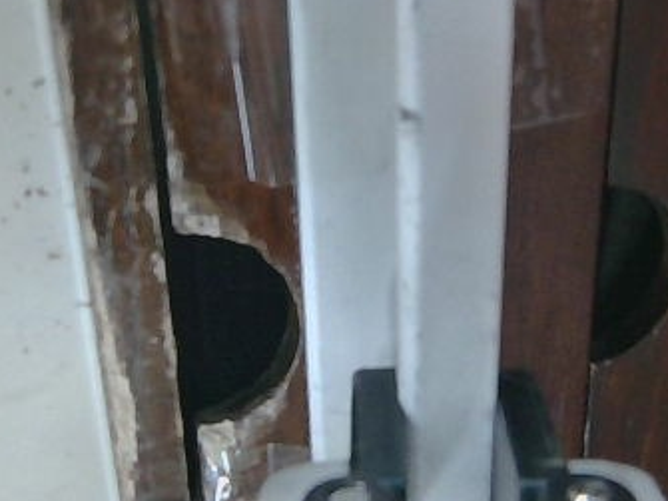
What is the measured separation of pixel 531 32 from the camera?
0.153 meters

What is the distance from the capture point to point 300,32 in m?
0.138

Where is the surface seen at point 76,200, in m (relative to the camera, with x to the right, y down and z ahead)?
(-0.041, -0.008, 0.150)

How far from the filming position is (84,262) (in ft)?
0.514

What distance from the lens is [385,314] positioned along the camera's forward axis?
15.7 centimetres

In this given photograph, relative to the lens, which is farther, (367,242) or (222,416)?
(222,416)

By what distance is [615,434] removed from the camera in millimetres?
197

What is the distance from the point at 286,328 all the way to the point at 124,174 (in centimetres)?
4.3

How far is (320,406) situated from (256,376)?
0.052 ft

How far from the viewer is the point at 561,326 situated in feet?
0.591

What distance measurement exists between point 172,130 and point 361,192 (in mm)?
31

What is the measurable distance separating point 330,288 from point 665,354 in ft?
0.259

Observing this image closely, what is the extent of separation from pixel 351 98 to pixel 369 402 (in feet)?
0.150

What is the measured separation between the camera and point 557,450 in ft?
0.408

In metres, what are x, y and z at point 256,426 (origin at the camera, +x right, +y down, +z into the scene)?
(-0.014, 0.032, 0.173)

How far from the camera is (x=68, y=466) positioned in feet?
0.573

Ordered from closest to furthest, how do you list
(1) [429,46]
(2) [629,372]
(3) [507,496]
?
(1) [429,46] < (3) [507,496] < (2) [629,372]

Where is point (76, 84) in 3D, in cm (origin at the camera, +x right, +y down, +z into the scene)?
(-3.8, -2.5, 13.9)

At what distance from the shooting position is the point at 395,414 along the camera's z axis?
5.41 inches

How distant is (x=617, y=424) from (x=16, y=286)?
122 mm

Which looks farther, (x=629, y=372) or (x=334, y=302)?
(x=629, y=372)

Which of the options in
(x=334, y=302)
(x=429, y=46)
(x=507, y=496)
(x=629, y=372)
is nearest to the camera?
(x=429, y=46)
